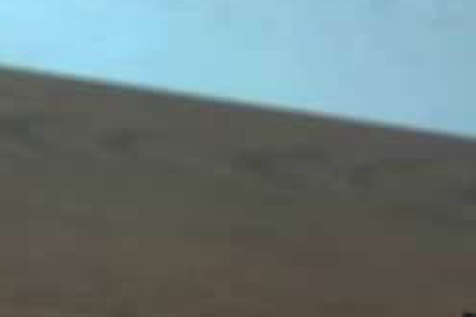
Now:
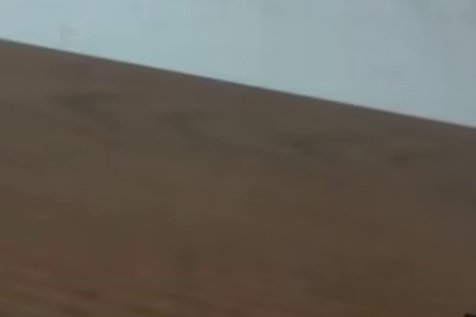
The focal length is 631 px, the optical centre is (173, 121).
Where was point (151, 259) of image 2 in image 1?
[85, 316]
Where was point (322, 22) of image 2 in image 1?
[274, 27]
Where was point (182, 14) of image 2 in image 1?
[124, 22]
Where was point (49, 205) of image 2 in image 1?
out of view
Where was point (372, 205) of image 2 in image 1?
[331, 230]
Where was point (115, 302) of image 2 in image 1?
out of view
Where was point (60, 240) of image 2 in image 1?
out of view
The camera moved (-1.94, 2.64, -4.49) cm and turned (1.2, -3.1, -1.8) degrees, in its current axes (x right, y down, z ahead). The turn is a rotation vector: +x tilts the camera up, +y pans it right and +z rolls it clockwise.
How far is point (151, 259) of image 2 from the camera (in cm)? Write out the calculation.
In image 1: (85, 316)
Lens distortion: small
Corrected for the turn = (85, 316) rotated by (-1.2, 3.1, 1.8) degrees = (113, 327)
Parallax in y = 327 - 259 = 68 px
Pixels from centre = 327 - 121 = 206 px
Depth = (focal length * move down - pixels from centre * move ahead) / parallax = (631 * 2.64 - 206 * (-4.49)) / 68 = (1665.84 - (-924.94)) / 68 = 2590.78 / 68 = 38.1 cm
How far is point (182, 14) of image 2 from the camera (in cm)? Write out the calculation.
In image 1: (124, 22)
Lens distortion: small
Corrected for the turn = (124, 22) rotated by (-1.2, 3.1, 1.8) degrees = (161, 35)
Parallax in x = 161 - 182 = -21 px
Pixels from centre = 161 - 173 = -12 px
Depth = (focal length * move right - pixels from centre * move ahead) / parallax = (631 * (-1.94) - (-12) * (-4.49)) / (-21) = (-1224.14 - 53.88) / (-21) = -1278.02 / (-21) = 60.9 cm
